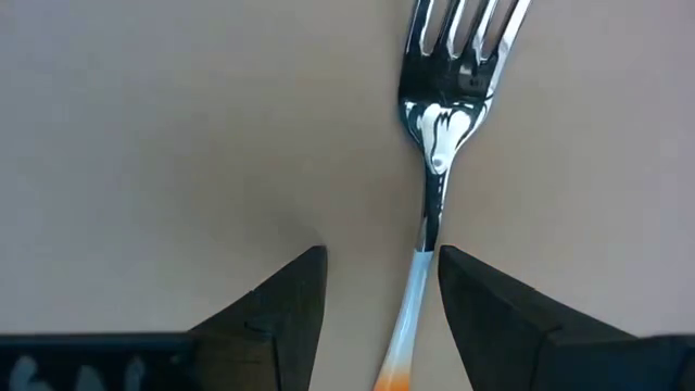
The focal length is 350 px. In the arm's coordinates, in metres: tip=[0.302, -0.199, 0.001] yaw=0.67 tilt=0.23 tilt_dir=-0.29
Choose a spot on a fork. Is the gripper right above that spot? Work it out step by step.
Fork: at (446, 87)
Where the gripper would land: (377, 243)
Error right in the image ~ 0.016 m
Error up in the image ~ 0.051 m
Image right, in the arm's axes = (cos(yaw), sin(yaw)) = (cos(0.67), sin(0.67)) = (0.784, 0.621)
Image up, in the arm's axes = (-sin(yaw), cos(yaw)) = (-0.621, 0.784)
Move = error right * image right + error up * image up = 0.016 * (0.784, 0.621) + 0.051 * (-0.621, 0.784) = (-0.019, 0.050) m
New position = tip + move = (0.302, -0.199) + (-0.019, 0.050) = (0.283, -0.149) m
Distance to move = sqrt((-0.019)**2 + 0.050**2) = 0.053 m
Lined up (within 0.02 m)? 0.053 >= 0.02, so no
